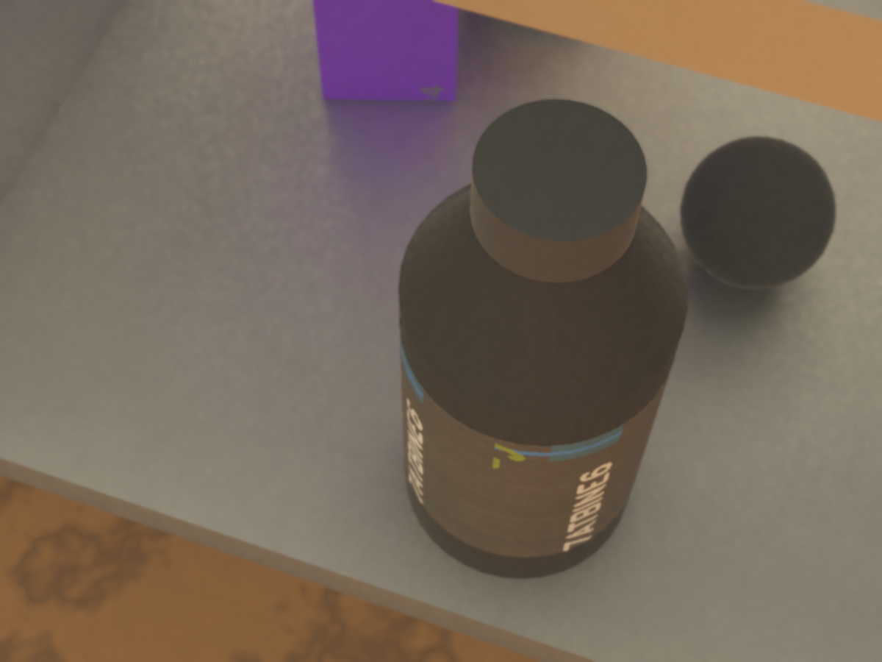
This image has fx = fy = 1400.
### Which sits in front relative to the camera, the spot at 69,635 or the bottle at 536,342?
the bottle at 536,342

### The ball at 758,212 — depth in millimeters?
346 millimetres

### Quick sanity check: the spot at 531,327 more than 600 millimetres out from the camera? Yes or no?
no

